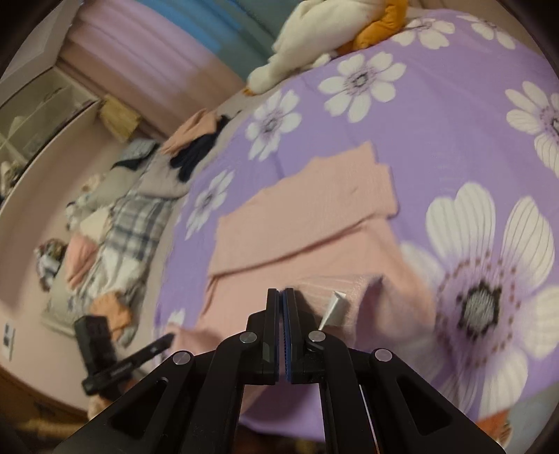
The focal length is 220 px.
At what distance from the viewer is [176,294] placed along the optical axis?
0.516 metres

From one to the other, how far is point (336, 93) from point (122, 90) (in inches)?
66.89

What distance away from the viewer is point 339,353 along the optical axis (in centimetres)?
6.4

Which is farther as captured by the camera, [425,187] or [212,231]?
[212,231]

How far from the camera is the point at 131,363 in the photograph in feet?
0.608

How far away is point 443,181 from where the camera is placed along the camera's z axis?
0.642 ft

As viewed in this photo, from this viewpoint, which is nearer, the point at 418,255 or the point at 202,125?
the point at 418,255

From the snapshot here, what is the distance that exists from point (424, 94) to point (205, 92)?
58.08 inches

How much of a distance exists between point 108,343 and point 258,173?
498 mm

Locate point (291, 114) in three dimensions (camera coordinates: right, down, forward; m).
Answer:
(0.036, -0.348, 0.523)

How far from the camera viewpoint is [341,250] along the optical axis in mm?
252

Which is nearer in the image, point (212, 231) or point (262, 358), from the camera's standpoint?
point (262, 358)

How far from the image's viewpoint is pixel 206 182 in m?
0.801

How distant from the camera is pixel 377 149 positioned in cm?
29.5

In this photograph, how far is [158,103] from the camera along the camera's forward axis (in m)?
1.228

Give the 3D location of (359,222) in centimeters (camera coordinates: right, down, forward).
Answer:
(9.8, -2.2, 24.9)

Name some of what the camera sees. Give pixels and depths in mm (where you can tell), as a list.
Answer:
- plaid blanket (129, 224): 849 mm
- pink garment (314, 224): 303 mm
- white label (334, 307)

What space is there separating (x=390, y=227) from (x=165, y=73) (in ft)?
5.648
